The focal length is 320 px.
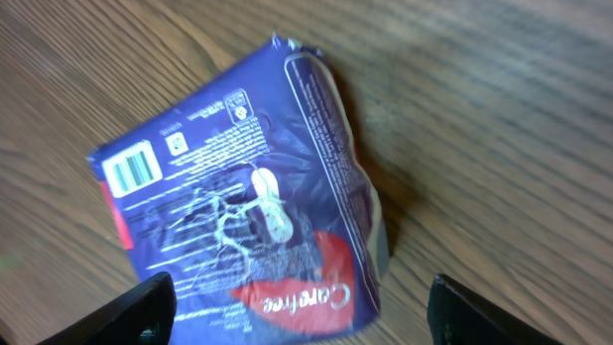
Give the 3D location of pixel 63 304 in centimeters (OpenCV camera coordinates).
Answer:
(-21.5, 11.7, 27.7)

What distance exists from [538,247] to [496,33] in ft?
0.33

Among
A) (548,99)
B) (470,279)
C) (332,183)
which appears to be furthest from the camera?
(470,279)

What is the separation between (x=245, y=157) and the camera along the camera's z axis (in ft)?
0.42

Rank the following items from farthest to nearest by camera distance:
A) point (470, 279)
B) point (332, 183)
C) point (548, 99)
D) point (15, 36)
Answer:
point (15, 36) → point (470, 279) → point (548, 99) → point (332, 183)

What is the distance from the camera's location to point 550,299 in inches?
6.20

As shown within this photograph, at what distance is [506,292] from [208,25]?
0.702ft

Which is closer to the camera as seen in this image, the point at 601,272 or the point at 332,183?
the point at 332,183

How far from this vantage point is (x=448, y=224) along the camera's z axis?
16.4cm

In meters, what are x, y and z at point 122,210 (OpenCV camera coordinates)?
(-0.088, 0.018, 0.152)

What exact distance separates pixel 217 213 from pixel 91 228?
17.3 cm

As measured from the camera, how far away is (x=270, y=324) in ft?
0.45

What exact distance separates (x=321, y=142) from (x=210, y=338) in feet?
0.35

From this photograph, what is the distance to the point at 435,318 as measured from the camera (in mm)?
90

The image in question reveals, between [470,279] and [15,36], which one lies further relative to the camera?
[15,36]

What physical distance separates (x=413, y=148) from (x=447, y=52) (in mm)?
47

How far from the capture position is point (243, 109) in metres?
0.12

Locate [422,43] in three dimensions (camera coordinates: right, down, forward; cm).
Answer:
(5.4, -6.1, 15.2)

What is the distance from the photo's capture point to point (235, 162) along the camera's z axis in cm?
12.8

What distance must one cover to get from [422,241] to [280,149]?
9.7cm

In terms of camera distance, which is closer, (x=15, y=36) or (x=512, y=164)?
(x=512, y=164)

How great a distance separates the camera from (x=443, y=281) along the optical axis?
87mm

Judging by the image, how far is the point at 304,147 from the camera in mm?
120
